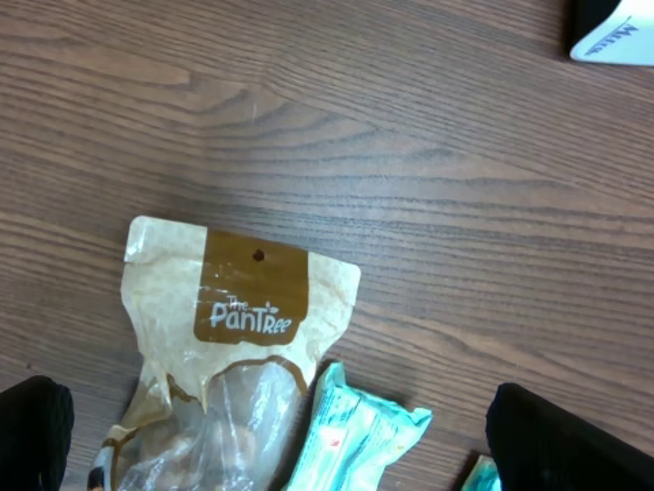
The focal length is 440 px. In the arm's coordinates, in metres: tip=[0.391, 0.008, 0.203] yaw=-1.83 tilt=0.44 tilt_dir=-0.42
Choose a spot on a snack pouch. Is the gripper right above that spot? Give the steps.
Snack pouch: pixel (239, 300)
Where the gripper would land: (253, 300)
Error right in the picture ≈ -0.008 m
Error up in the picture ≈ 0.000 m
Picture right, in the arm's axes = (cos(yaw), sin(yaw)) = (cos(-1.83), sin(-1.83)) = (-0.256, -0.967)
Picture up, in the arm's axes = (-sin(yaw), cos(yaw)) = (0.967, -0.256)
Move = error right × picture right + error up × picture up = -0.008 × (-0.256, -0.967) + 0.000 × (0.967, -0.256) = (0.002, 0.008) m
Target = tip + move = (0.391, 0.008) + (0.002, 0.008) = (0.393, 0.016) m
Length of the move = √(0.002² + 0.008²) = 0.008 m
Lined up (within 0.02 m)? 0.008 < 0.02, so yes
